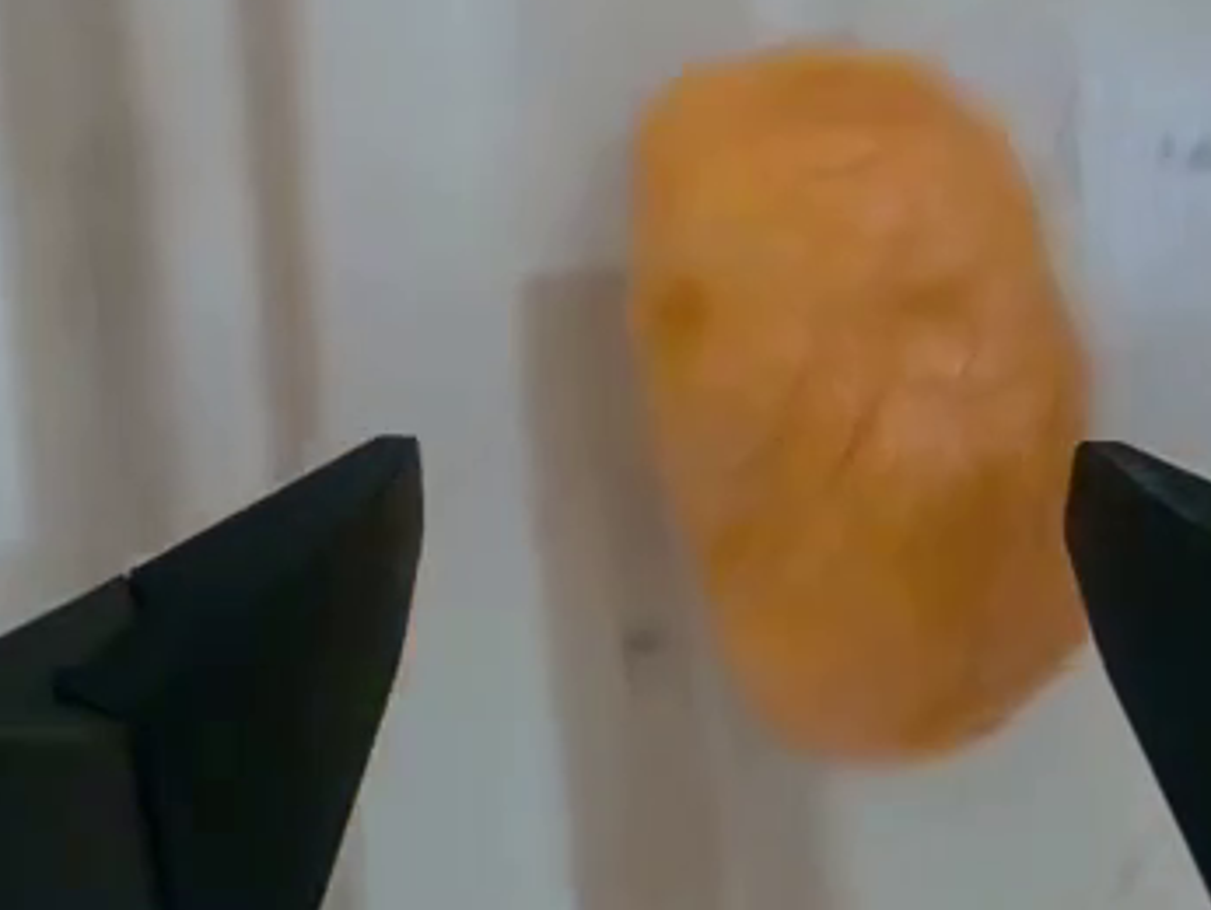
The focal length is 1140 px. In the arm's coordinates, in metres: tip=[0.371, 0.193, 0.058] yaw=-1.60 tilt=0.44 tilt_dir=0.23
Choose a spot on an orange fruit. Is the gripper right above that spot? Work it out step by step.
Orange fruit: pixel (862, 390)
Spot straight below the gripper: (757, 467)
Gap right in the image ~ 0.012 m
Gap up in the image ~ 0.009 m
Image right, in the arm's axes = (cos(yaw), sin(yaw)) = (cos(-1.60), sin(-1.60)) = (-0.029, -1.000)
Image up, in the arm's axes = (-sin(yaw), cos(yaw)) = (1.000, -0.029)
Move = gap right * image right + gap up * image up = 0.012 * (-0.029, -1.000) + 0.009 * (1.000, -0.029) = (0.009, -0.012) m
New position = tip + move = (0.371, 0.193) + (0.009, -0.012) = (0.380, 0.181) m
Distance to move = sqrt(0.009**2 + (-0.012)**2) = 0.015 m
Lined up (within 0.02 m)? 0.015 < 0.02, so yes
